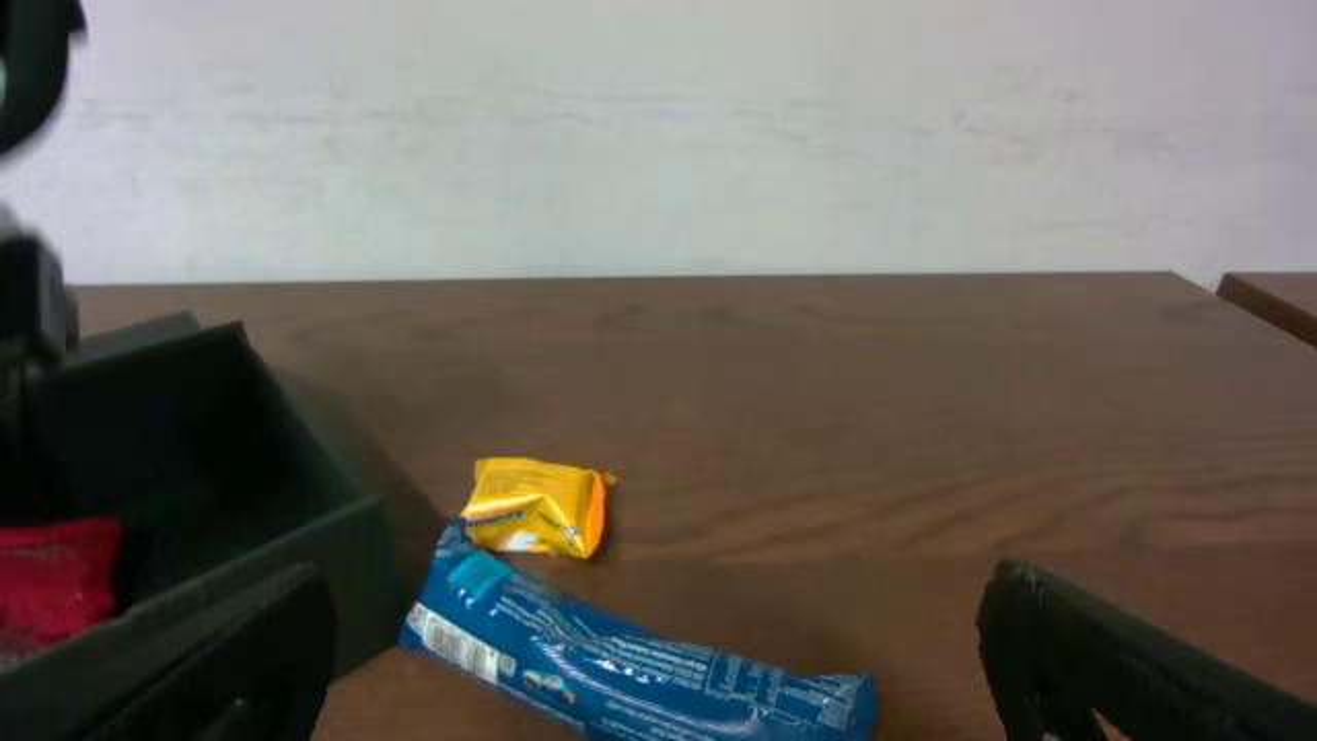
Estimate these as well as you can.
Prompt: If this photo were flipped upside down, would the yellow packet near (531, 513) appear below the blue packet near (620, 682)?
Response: yes

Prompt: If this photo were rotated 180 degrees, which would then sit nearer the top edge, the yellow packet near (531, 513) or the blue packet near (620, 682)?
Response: the blue packet

